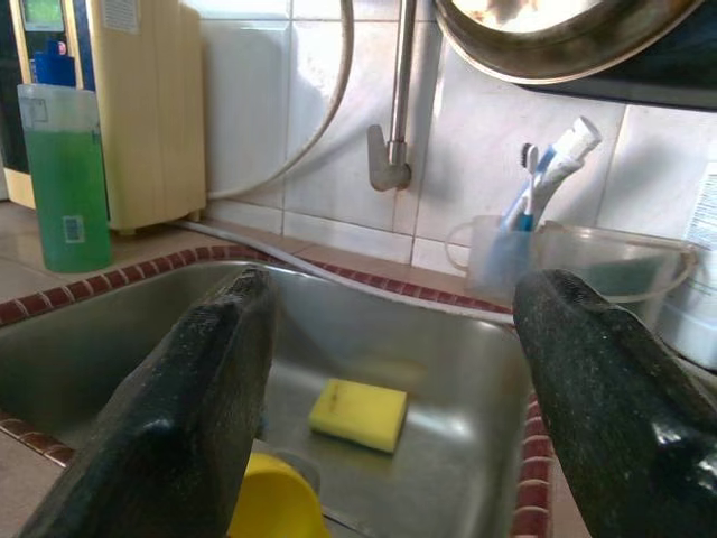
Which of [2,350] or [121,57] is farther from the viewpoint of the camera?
[121,57]

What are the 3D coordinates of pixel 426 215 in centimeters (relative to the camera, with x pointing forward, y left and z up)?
(53.7, -8.2, 5.7)

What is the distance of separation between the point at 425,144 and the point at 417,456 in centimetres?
34.1

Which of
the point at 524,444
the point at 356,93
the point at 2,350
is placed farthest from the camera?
the point at 356,93

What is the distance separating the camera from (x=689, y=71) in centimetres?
36.9

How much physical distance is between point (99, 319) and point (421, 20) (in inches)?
17.66

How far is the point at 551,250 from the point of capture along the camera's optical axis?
0.394 meters

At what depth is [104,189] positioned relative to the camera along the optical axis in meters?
0.446

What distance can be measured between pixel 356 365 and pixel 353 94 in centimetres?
32.1

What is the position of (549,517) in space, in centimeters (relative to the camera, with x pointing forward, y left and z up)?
(21.3, -9.1, -12.0)

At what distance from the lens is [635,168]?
0.438 meters

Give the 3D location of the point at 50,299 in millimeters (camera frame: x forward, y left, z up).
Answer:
(390, 266, -31)

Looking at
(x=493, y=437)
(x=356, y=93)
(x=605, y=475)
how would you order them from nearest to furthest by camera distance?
(x=605, y=475) < (x=493, y=437) < (x=356, y=93)

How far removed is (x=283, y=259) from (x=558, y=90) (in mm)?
343

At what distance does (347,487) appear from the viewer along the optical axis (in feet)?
1.395

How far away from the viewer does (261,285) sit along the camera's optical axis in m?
0.093

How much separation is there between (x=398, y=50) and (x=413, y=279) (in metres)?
0.246

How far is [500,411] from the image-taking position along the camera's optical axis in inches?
16.45

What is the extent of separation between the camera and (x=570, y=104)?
1.470 feet

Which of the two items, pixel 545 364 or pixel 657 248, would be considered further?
pixel 657 248

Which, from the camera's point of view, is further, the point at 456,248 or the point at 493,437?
the point at 456,248

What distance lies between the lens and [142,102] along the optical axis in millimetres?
501

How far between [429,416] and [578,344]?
450 mm
